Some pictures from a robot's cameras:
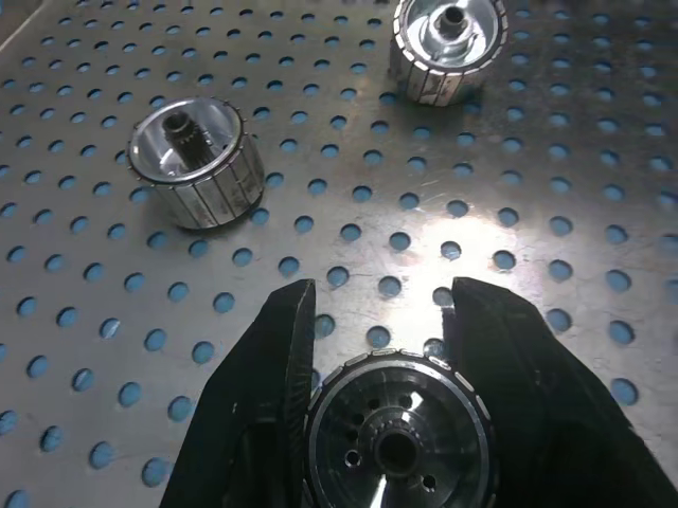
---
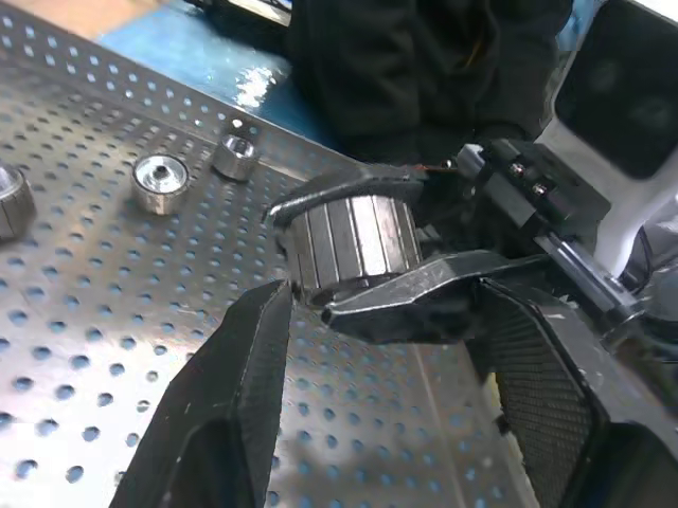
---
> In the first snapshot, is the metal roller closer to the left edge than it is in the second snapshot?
Yes
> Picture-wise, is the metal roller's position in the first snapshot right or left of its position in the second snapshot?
Left
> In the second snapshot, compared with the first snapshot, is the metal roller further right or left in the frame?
Right
